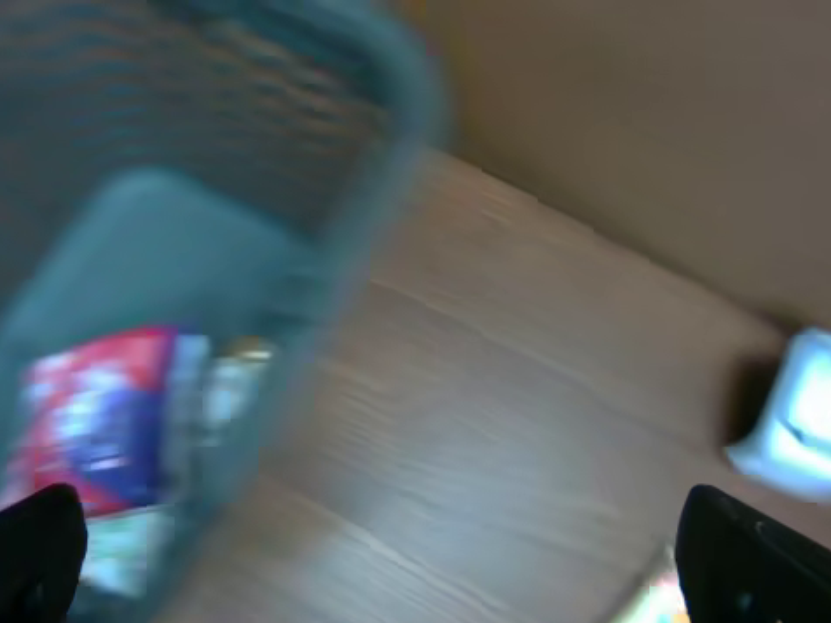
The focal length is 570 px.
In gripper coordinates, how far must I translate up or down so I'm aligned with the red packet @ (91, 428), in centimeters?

Down: 15.9 cm.

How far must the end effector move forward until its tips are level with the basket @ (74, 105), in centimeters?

About 38.4 cm.

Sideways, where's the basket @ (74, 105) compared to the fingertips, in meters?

Left: 0.228 m.

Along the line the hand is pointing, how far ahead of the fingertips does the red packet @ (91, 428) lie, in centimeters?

About 23.2 cm.

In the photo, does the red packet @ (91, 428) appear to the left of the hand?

Yep.

